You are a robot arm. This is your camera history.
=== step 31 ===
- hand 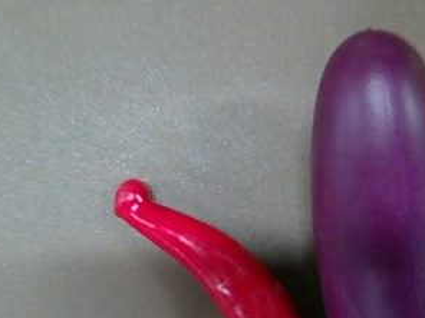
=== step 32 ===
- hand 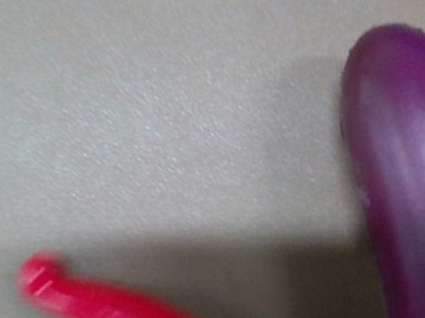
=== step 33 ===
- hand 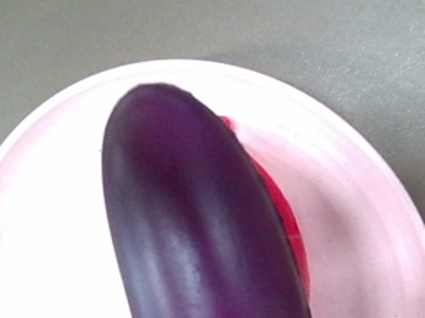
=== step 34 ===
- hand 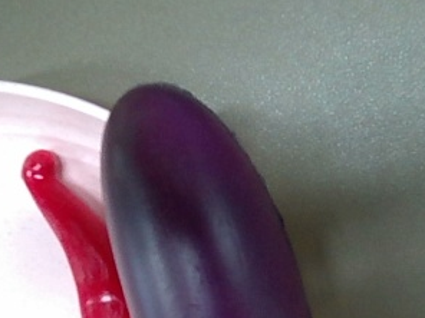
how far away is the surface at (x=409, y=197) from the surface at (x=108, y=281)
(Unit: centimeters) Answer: 9.5 centimeters
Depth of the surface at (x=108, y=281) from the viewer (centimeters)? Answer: 16.2 centimeters
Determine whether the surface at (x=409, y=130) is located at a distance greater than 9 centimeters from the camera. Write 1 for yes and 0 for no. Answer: 1
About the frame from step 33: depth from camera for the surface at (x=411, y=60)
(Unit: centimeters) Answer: 20.6 centimeters
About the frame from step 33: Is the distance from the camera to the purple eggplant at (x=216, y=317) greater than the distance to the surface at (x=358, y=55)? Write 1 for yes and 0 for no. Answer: 0
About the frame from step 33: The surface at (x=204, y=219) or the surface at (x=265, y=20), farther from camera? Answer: the surface at (x=265, y=20)
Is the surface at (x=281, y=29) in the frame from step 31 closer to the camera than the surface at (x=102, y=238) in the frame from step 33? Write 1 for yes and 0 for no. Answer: 1
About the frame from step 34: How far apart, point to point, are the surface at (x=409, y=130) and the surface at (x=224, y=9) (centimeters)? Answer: 6.8 centimeters
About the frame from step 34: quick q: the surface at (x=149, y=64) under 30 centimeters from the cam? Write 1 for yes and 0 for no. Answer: 1
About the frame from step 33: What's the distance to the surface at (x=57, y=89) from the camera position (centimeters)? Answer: 25.2 centimeters
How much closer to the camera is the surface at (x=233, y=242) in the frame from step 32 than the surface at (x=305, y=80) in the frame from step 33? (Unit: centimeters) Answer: 6.6 centimeters
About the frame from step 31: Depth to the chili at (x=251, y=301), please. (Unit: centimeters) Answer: 15.5 centimeters
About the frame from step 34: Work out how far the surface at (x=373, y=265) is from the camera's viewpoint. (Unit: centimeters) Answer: 17.0 centimeters
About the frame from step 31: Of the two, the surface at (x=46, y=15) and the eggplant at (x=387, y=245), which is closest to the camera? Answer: the eggplant at (x=387, y=245)
